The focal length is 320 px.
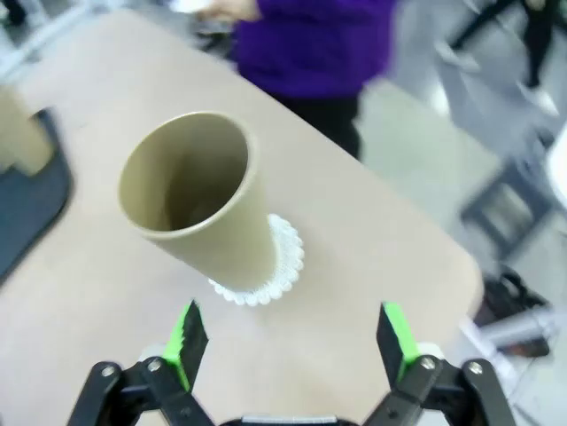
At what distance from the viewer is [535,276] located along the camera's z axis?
1099 mm

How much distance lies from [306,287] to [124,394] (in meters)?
0.222

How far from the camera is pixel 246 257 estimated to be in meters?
0.211

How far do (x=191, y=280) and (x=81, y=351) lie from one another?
16.3 cm

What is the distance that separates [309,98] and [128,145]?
0.412 meters

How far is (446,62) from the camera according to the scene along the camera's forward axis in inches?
70.08

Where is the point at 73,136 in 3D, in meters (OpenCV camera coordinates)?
(-0.367, -0.146, 0.453)

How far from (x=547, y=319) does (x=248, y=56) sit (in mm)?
940

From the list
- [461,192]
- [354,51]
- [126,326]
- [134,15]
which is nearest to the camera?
[126,326]

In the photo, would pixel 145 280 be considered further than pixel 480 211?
No

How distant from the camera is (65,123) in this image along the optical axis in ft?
1.567

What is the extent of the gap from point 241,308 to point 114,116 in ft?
1.255

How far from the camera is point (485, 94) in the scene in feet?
5.327

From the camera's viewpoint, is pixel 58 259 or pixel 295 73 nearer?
pixel 58 259

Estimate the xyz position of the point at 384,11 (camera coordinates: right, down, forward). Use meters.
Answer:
(0.174, -0.379, 0.478)

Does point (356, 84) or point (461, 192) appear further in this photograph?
point (461, 192)

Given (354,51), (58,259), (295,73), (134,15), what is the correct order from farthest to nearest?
(134,15) > (295,73) > (354,51) > (58,259)

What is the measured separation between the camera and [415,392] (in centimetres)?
7.8

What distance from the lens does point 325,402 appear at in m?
0.248

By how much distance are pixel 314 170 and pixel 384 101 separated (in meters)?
1.533

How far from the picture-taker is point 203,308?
0.299 metres

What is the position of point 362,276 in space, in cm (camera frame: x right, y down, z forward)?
(7.0, 5.1, 29.4)

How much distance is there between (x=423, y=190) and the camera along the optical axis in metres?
1.387
